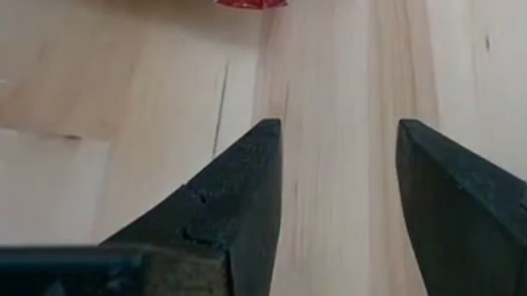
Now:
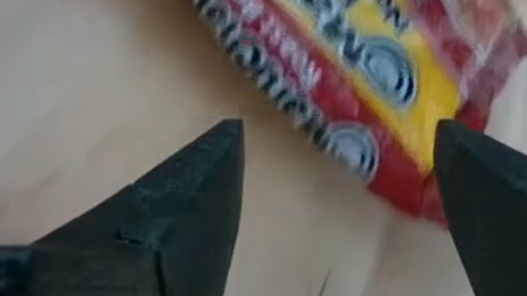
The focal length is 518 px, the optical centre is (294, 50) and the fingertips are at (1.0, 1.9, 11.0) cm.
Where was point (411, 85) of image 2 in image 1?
out of view
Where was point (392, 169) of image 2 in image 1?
out of view
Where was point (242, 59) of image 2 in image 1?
out of view
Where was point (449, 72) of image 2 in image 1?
out of view
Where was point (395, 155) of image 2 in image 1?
out of view
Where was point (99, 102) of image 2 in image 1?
[30, 28]
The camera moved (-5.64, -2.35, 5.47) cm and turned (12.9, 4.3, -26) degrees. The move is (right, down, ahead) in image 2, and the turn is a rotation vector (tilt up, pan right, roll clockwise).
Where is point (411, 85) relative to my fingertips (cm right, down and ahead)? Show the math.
Match in image 1: out of view, so can't triangulate
Depth by eye ≈ 14.2 cm
Right of the camera = (x - centre x) × depth / focal length = (411 - 294) × 14.2 / 518 = 3.2 cm
Down from the camera = (y - centre y) × depth / focal length = (85 - 50) × 14.2 / 518 = 1.0 cm
Offset = (right, down, depth) - fingertips = (3.2, 1.0, 14.2) - (1.0, 1.9, 11.0) = (2.2, -0.9, 3.2) cm
Would the fingertips close on that exact spot? no
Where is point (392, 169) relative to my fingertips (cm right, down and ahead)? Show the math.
Match in image 1: out of view, so can't triangulate
Depth by eye ≈ 12.7 cm
Right of the camera = (x - centre x) × depth / focal length = (392 - 294) × 12.7 / 518 = 2.4 cm
Down from the camera = (y - centre y) × depth / focal length = (169 - 50) × 12.7 / 518 = 2.9 cm
Offset = (right, down, depth) - fingertips = (2.4, 2.9, 12.7) - (1.0, 1.9, 11.0) = (1.4, 1.0, 1.7) cm
Would the fingertips close on that exact spot? maybe
